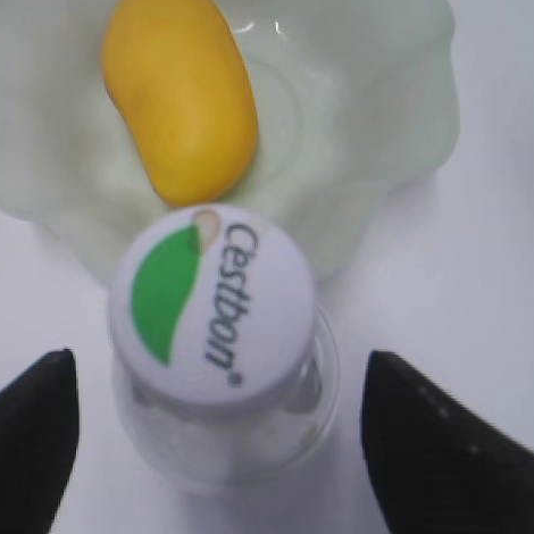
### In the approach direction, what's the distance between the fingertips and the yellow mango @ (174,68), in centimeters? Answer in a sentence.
For the fingertips to be even with the yellow mango @ (174,68), the arm must advance 13.5 cm.

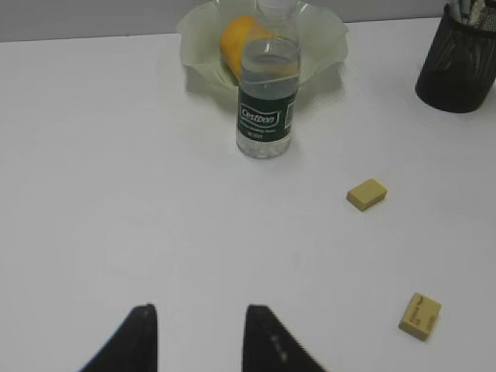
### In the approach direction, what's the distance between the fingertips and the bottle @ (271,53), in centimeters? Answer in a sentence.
For the fingertips to be even with the bottle @ (271,53), the arm must advance 34.9 cm.

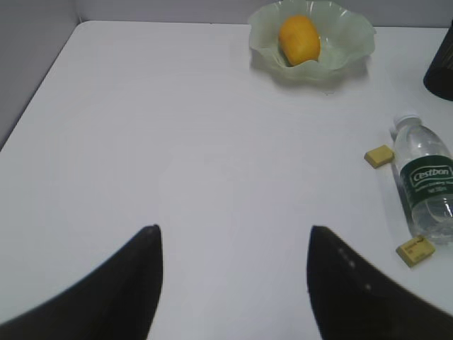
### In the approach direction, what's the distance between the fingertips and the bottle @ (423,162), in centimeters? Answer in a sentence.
For the fingertips to be even with the bottle @ (423,162), the arm must advance 26.0 cm.

